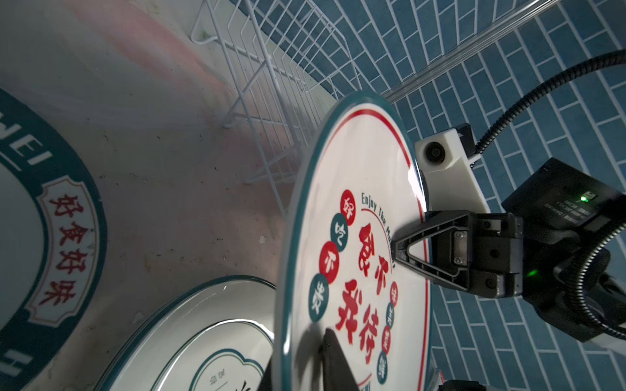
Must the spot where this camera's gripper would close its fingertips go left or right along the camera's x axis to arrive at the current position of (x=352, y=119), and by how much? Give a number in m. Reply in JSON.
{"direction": "right", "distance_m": 0.026}

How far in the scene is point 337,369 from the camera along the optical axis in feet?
0.24

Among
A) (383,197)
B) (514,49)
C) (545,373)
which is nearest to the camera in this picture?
(383,197)

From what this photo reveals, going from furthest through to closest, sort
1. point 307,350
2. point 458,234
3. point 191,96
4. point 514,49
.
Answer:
1. point 514,49
2. point 191,96
3. point 458,234
4. point 307,350

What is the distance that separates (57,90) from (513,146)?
87.2cm

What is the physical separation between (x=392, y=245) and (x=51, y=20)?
321mm

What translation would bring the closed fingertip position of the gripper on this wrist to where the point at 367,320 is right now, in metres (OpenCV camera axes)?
(0.040, 0.011, 0.041)

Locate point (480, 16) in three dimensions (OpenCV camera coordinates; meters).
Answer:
(0.460, -0.485, 0.577)

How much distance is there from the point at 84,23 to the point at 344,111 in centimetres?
26.1

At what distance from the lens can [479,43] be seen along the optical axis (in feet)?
2.07

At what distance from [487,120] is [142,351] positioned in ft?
2.84

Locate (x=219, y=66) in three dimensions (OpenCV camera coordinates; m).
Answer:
(-0.122, -0.197, 0.313)

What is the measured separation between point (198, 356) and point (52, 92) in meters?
0.22

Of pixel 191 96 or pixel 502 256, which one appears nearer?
pixel 502 256

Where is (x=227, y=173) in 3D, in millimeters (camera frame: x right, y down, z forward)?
(-96, -47, 272)

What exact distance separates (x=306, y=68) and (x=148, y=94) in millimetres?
491

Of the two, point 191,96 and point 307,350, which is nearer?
point 307,350

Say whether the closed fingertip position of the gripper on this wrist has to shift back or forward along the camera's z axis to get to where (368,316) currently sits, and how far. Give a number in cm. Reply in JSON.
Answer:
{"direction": "forward", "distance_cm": 4.3}

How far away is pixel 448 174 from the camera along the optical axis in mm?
203

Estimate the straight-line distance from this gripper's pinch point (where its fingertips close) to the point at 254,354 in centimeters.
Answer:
14.5

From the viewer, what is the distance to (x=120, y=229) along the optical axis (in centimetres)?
17.4

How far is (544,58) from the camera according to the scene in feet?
1.87

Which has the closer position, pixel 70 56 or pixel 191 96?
pixel 70 56

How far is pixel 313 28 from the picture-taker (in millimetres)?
458

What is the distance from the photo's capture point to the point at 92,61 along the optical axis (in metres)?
0.19

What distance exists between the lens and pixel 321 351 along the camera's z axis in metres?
0.09

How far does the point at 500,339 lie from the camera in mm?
614
